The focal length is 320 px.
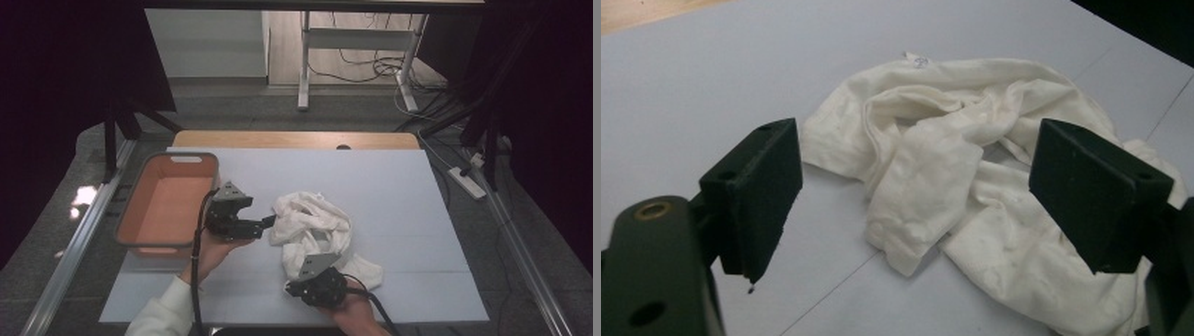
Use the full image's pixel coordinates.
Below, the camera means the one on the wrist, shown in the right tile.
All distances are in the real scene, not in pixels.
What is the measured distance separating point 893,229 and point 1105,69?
34.1 centimetres

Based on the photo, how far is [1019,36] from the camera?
383 mm

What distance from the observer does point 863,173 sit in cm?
23.8

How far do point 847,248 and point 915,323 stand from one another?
0.061 meters

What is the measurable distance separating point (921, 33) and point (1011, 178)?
19.8 centimetres

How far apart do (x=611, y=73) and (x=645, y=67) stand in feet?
0.075

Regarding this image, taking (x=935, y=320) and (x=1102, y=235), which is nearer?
(x=1102, y=235)

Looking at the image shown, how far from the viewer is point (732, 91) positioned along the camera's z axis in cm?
26.0

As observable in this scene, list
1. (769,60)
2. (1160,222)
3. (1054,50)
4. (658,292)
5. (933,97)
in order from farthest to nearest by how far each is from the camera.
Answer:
(1054,50) > (769,60) > (933,97) > (1160,222) > (658,292)

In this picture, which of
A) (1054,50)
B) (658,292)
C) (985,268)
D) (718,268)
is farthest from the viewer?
(1054,50)

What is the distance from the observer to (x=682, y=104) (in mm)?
244

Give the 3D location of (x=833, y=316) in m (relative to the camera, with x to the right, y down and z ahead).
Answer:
(-0.037, 0.085, 0.181)

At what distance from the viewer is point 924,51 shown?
1.091ft

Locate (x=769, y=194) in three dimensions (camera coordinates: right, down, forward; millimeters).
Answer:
(-34, 7, 83)

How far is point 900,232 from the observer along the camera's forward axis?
7.77 inches

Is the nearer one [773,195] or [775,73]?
[773,195]

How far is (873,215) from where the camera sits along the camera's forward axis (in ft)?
0.662

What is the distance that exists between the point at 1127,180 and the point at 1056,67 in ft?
1.102

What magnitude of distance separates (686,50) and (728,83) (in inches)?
2.26

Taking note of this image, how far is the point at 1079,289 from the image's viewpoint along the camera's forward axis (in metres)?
0.193

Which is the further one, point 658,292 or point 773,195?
point 773,195

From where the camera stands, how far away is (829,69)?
0.962ft

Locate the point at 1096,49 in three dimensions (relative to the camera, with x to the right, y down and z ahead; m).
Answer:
(0.251, -0.150, 0.396)
